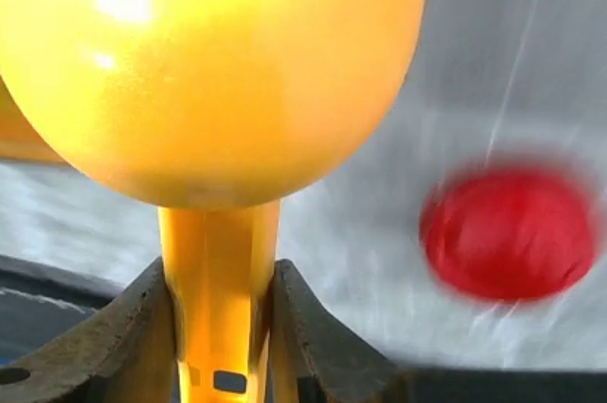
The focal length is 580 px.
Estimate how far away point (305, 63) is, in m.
0.08
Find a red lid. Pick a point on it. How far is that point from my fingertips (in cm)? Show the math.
Where the fingertips would meet: pixel (222, 272), depth ≈ 14.9 cm
Red lid: pixel (509, 233), depth ≈ 22.3 cm
Ahead = object depth - fingertip depth = 22.3 - 14.9 = 7.4 cm
Right of the fingertips ≈ 10.8 cm
Down from the fingertips ≈ -0.6 cm
Total distance = √(ahead² + right² + down²) = √(7.4² + 10.8² + (-0.6)²) = 13.1 cm
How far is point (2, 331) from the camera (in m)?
0.34
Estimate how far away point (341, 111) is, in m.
0.08
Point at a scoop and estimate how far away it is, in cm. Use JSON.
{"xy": [201, 12], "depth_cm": 7.1}
